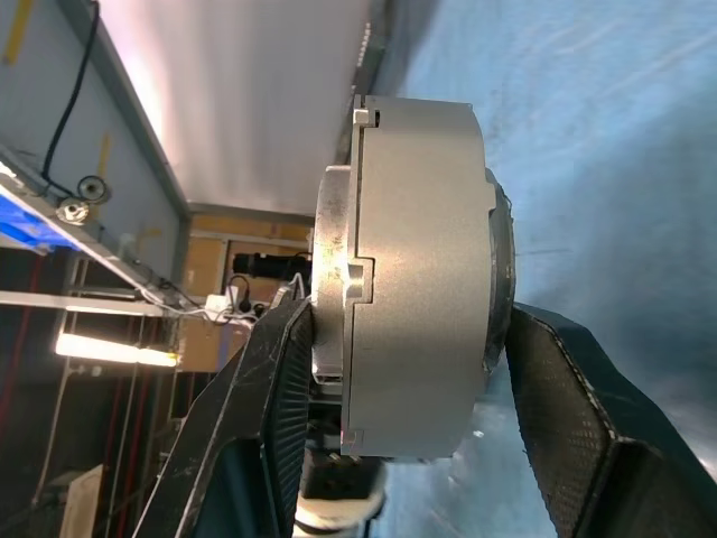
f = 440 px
- the housing at <421, 279> observed depth: 0.084 m
- camera range to the lid at <335, 269>: 0.096 m
- closer to camera (the spot at pixel <483, 64> vs the spot at pixel <398, 399>): The spot at pixel <398, 399>
- real distance the housing at <421, 279> to the lid at <335, 269>: 0.021 m
- the spot at pixel <583, 68> depth estimate: 0.182 m
- the spot at pixel <621, 126> depth from viewpoint: 0.157 m
- the spot at pixel <398, 399> to the spot at pixel <519, 345> straight line: 0.028 m
- the spot at pixel <519, 345> or the spot at pixel <604, 262> in front: The spot at pixel <519, 345>
